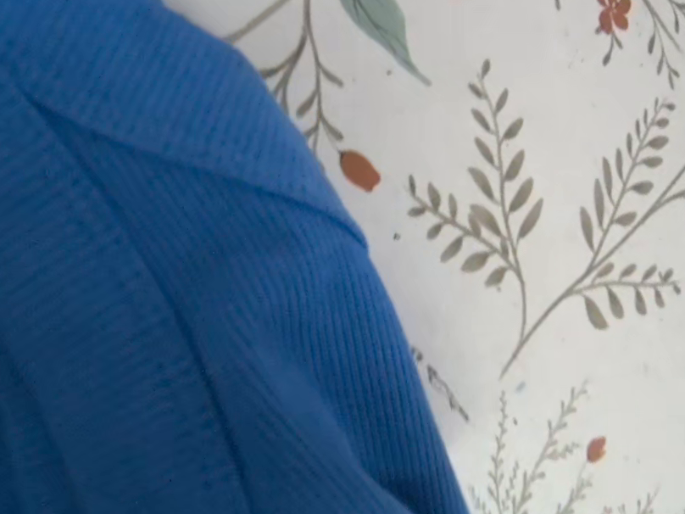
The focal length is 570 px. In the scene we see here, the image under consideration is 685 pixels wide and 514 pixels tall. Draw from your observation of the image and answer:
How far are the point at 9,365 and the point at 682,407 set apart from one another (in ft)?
0.53

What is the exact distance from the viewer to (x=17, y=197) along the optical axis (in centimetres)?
8.6

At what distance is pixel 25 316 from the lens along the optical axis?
85mm

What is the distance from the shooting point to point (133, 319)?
0.296ft

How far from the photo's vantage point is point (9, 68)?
0.09 meters

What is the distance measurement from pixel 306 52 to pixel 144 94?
0.121 feet

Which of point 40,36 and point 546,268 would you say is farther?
point 546,268

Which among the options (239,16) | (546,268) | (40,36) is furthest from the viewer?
(546,268)

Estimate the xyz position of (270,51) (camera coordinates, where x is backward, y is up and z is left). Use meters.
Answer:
(-0.117, 0.037, 0.014)

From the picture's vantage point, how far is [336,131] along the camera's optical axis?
4.75 inches

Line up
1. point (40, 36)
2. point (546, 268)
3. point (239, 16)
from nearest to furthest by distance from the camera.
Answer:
1. point (40, 36)
2. point (239, 16)
3. point (546, 268)

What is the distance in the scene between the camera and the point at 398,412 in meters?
0.11

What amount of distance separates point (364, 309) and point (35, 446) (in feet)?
0.20

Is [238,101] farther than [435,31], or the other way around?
[435,31]

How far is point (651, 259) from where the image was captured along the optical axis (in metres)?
0.15

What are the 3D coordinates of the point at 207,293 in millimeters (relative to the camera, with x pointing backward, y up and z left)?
(-98, -6, 23)

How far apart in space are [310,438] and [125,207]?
0.157 ft

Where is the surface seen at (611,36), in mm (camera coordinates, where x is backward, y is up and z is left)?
(-150, 51, -68)

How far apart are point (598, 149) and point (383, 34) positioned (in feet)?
0.20

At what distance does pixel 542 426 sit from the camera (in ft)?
0.44

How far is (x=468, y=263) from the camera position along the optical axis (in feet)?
0.43

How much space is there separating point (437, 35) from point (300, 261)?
2.36 inches
